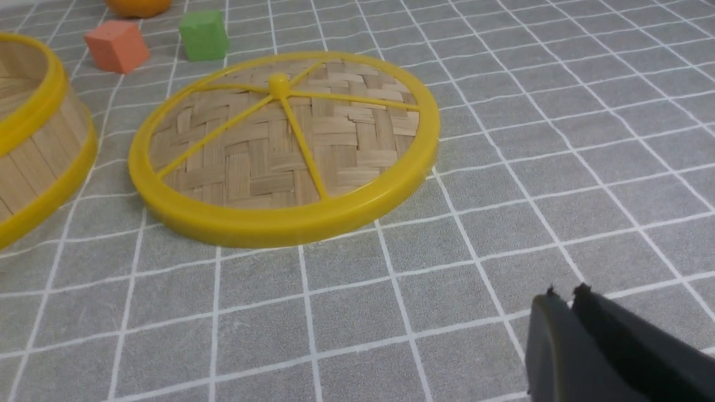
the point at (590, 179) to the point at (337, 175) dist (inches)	6.4
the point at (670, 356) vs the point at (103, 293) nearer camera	point at (670, 356)
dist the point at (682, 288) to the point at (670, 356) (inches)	8.2
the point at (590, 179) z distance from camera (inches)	12.9
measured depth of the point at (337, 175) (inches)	12.5
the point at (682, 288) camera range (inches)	10.3
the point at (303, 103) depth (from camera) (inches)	14.1
